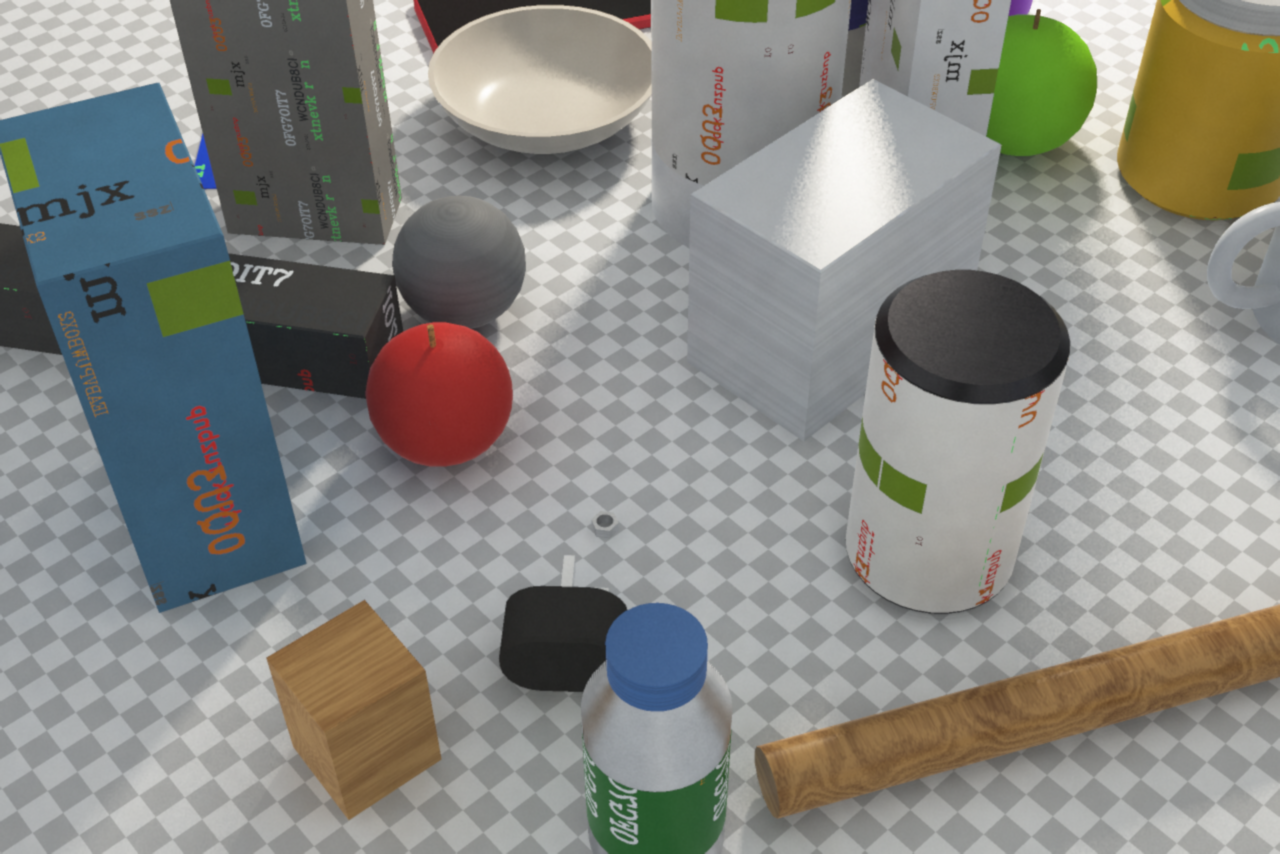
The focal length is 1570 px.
**Question:** What's the range from the camera to the plug at pixel (557,633) (cm)?
**Answer:** 55.5 centimetres

**Question:** dist the block at pixel (356,708) to the can at pixel (952,437) (cm)?
**Answer:** 21.6 centimetres

**Question:** Next: the box at pixel (153,339) or the point at (734,215), which is closer to the camera?
**Answer:** the box at pixel (153,339)

**Question:** depth check: the point at (268,275) vs the point at (214,447), which is farther
**Answer:** the point at (268,275)

**Question:** Checking: how far is the plug at pixel (557,633) from the box at pixel (153,339) (cm)?
**Answer:** 17.0 centimetres

